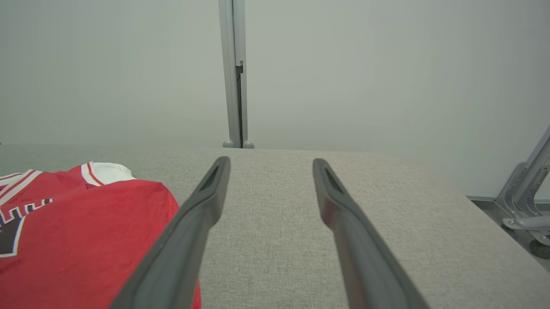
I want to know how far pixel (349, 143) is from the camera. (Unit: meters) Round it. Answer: Around 0.71 meters.
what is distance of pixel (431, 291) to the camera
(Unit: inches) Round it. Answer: I'd estimate 7 inches.
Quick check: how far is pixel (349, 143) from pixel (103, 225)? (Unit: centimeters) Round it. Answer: Roughly 67 centimeters in a straight line.
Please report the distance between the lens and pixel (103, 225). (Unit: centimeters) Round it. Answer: The camera is 18 centimeters from pixel (103, 225).
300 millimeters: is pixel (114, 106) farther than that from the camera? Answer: yes
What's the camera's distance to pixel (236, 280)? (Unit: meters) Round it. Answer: It's roughly 0.19 meters from the lens.
